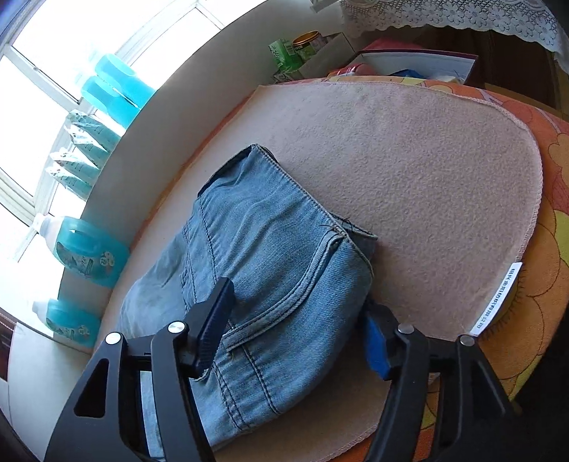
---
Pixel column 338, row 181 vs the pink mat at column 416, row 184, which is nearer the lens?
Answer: The pink mat at column 416, row 184
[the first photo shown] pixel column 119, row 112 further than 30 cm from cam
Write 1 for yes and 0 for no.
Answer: 1
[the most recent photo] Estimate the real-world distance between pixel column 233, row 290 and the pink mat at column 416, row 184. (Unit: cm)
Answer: 12.9 cm
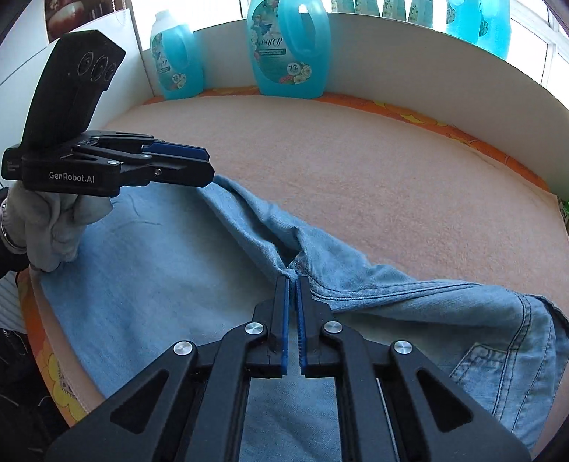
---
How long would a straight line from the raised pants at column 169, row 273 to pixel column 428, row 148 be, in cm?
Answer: 35.6 cm
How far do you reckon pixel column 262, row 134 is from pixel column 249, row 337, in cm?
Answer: 29.0 cm
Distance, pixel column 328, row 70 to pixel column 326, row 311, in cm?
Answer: 43.3 cm
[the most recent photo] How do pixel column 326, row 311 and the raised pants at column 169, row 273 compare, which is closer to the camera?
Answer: Pixel column 326, row 311
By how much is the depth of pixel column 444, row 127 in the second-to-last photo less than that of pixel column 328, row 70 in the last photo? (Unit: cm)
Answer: 21.9 cm
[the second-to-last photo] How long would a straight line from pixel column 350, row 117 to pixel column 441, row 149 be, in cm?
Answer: 10.7 cm
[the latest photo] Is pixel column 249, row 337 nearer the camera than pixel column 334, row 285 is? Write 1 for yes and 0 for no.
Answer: 1
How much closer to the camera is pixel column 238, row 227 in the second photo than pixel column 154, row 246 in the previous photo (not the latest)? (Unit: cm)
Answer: 22.5 cm
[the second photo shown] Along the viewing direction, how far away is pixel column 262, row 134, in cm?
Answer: 30.3 cm
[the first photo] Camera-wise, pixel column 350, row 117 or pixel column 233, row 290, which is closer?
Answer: Pixel column 233, row 290
